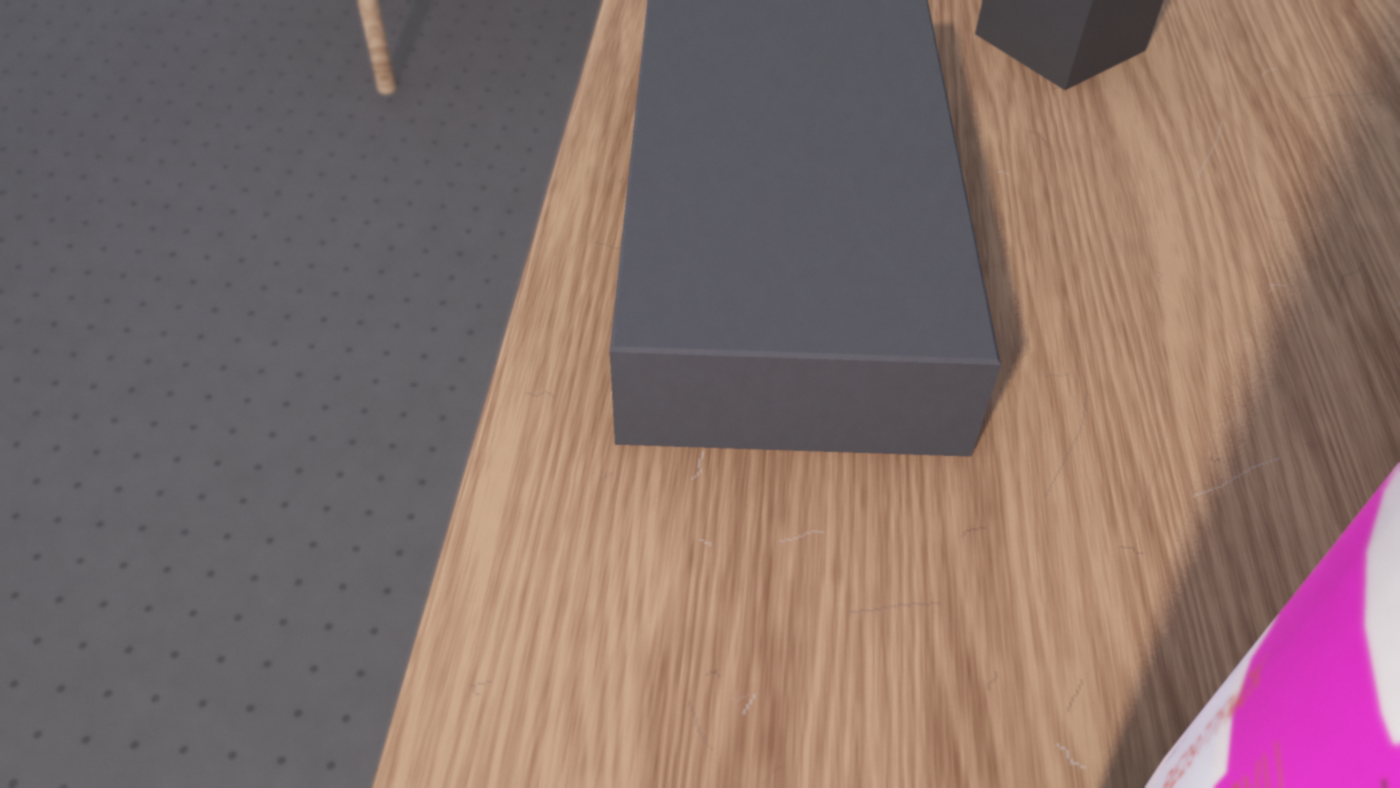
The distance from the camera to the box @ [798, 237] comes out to 0.243 meters.
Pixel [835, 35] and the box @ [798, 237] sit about 0.081 meters from each other.
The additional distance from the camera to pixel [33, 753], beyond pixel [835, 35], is 0.789 meters.
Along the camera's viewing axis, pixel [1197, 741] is 0.132 meters out.
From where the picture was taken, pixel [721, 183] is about 0.255 meters away.
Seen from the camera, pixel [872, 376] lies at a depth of 0.224 meters.
